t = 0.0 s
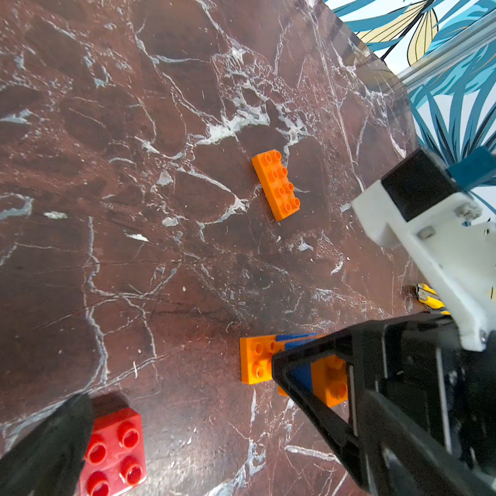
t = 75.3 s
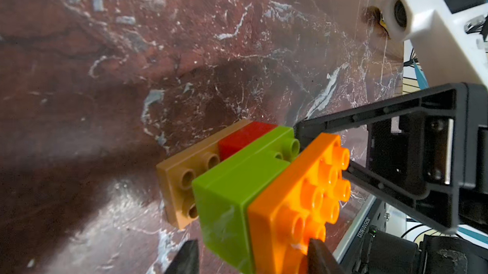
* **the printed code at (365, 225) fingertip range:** 35.1 cm
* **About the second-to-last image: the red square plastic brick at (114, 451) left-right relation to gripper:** left
